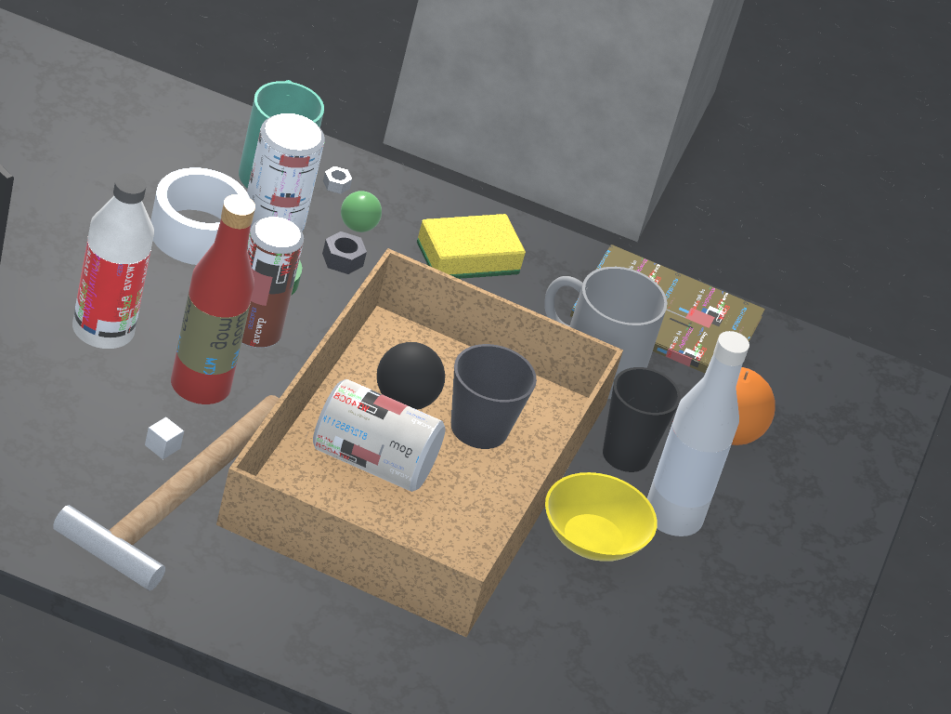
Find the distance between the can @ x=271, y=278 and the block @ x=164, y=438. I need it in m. 0.20 m
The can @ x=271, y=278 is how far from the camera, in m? 3.45 m
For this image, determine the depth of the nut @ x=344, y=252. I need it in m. 3.65 m
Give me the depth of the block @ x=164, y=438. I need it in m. 3.36 m
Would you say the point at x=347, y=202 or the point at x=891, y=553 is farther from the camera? The point at x=891, y=553
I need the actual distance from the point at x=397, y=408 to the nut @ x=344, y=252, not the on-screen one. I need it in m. 0.32 m
